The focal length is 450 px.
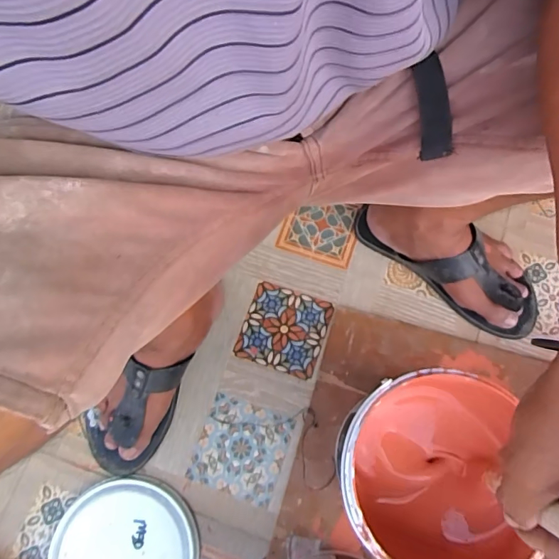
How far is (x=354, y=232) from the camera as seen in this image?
0.66 m

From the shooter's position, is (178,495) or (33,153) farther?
(178,495)

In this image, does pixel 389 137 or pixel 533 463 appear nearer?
pixel 533 463

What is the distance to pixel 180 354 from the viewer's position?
561 mm

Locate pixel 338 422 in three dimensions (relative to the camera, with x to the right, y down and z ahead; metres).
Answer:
(0.075, 0.182, 0.574)

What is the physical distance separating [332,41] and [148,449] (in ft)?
1.67

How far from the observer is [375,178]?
1.336ft

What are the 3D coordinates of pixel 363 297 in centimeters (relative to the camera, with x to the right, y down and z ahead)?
(11.6, 2.5, 62.4)

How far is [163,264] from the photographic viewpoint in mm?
333

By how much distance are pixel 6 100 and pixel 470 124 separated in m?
0.30

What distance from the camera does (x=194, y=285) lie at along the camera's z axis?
37.1cm

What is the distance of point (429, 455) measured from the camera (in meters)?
0.47

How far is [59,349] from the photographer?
0.27 metres

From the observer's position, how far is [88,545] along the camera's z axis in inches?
21.47

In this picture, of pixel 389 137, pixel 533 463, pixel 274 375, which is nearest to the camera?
pixel 533 463

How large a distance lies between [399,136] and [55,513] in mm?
589

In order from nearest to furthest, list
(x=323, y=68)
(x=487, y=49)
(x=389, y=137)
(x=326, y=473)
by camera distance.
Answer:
(x=323, y=68)
(x=487, y=49)
(x=389, y=137)
(x=326, y=473)

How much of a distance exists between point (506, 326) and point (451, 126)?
1.116ft

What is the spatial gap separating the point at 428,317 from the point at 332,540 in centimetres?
30.6

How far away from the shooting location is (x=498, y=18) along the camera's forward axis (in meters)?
0.32

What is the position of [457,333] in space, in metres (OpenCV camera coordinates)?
(0.242, 0.073, 0.605)

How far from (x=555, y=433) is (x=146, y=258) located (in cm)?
27.0

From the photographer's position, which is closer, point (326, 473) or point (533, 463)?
point (533, 463)
